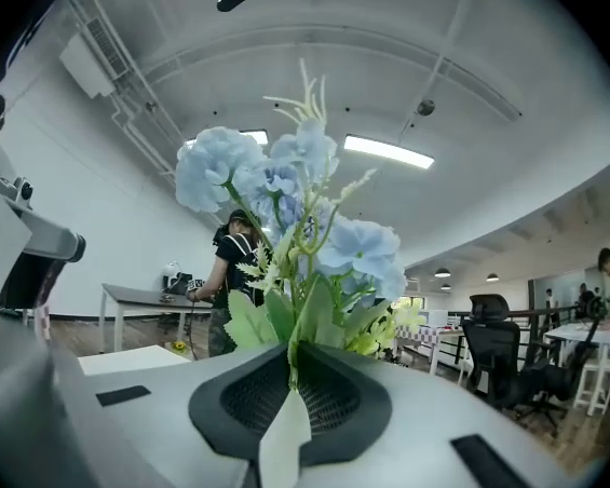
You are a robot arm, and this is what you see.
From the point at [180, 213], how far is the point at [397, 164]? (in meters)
4.92 m

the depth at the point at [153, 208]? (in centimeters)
253 cm

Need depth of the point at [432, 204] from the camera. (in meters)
3.25 m

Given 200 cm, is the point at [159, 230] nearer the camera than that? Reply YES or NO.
NO

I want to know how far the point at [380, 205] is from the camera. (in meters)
4.34 m

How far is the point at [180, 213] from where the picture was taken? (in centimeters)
332 cm

